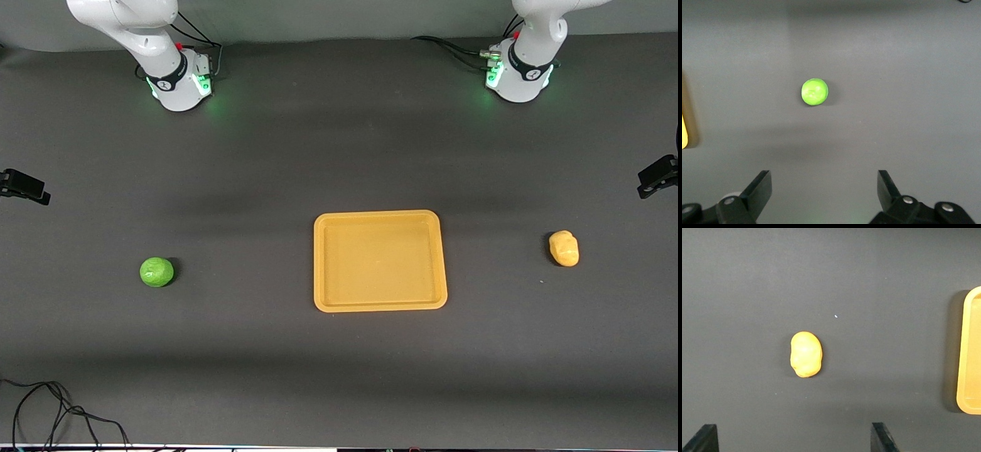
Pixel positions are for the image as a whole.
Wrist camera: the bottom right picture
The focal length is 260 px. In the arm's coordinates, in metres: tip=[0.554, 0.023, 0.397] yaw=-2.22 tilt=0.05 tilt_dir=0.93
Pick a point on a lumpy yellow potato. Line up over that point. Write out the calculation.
Lumpy yellow potato: at (805, 355)
Going straight down, the gripper lands at: (814, 357)
Error right in the image ≈ -0.018 m
Error up in the image ≈ 0.004 m
Image right, in the arm's axes = (cos(yaw), sin(yaw)) = (cos(-2.22), sin(-2.22)) = (-0.605, -0.797)
Image up, in the arm's axes = (-sin(yaw), cos(yaw)) = (0.797, -0.605)
Move = error right * image right + error up * image up = -0.018 * (-0.605, -0.797) + 0.004 * (0.797, -0.605) = (0.014, 0.012) m
Goal = tip + move = (0.554, 0.023) + (0.014, 0.012) = (0.568, 0.035) m
Length of the move = sqrt(0.014^2 + 0.012^2) = 0.018 m
Lined up already (within 0.02 m)? 0.018 < 0.02, so yes
